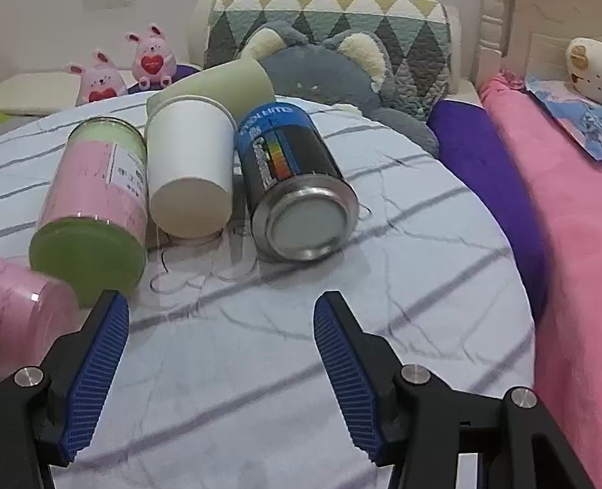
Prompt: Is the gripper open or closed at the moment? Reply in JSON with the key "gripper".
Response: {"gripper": "open"}

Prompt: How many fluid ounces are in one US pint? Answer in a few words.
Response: 16 US fluid ounces

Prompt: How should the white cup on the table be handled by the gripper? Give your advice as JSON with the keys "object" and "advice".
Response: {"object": "white cup", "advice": "Grip it gently by its sides, as it could be crushed, and avoid knocking the items touching it."}

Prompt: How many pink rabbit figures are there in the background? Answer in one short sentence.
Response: There are two pink rabbit figures.

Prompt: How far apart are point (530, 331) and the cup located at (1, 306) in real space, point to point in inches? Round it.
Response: 11 inches.

